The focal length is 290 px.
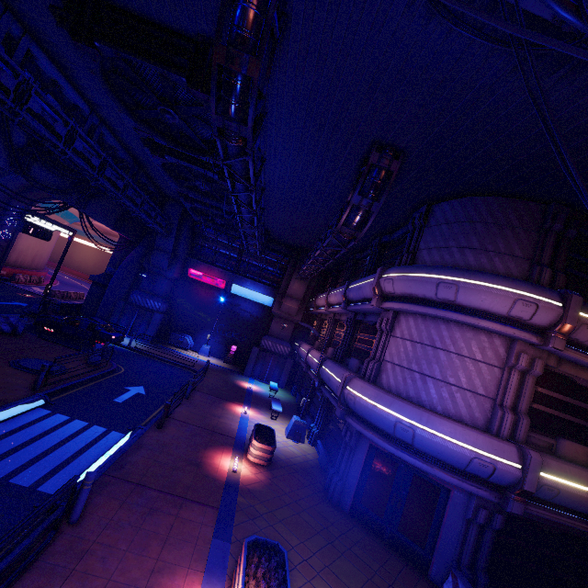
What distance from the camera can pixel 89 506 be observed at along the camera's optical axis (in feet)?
23.5

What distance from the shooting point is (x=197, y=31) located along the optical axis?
833 cm

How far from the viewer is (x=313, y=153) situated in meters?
12.1

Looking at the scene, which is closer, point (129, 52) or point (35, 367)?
point (129, 52)

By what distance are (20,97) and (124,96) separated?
3285 mm

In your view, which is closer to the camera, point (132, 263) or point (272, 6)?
point (272, 6)

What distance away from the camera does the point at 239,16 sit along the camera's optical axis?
6152 millimetres

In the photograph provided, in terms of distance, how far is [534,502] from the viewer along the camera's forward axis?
8.48m

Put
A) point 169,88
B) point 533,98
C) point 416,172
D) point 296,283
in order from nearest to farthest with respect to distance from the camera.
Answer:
point 533,98
point 169,88
point 416,172
point 296,283

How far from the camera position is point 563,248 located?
956 cm

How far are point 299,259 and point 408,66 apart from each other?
19.8m

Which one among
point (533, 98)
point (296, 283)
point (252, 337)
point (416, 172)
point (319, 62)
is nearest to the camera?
point (533, 98)

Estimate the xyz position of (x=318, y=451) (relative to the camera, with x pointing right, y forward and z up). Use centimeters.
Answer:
(127, 1529, -819)

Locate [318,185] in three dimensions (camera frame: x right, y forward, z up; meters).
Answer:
(1.20, 14.48, 5.36)

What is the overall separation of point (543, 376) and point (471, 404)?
274cm

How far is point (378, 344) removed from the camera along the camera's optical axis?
12344mm

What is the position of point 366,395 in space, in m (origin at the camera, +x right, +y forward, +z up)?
(2.55, 10.38, -3.58)

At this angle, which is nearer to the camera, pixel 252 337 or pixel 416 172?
pixel 416 172

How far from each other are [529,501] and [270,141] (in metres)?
15.1

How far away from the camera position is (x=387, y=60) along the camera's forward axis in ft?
23.8

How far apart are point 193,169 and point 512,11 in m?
14.4

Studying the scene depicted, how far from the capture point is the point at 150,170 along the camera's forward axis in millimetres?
20672

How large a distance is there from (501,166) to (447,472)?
950 cm
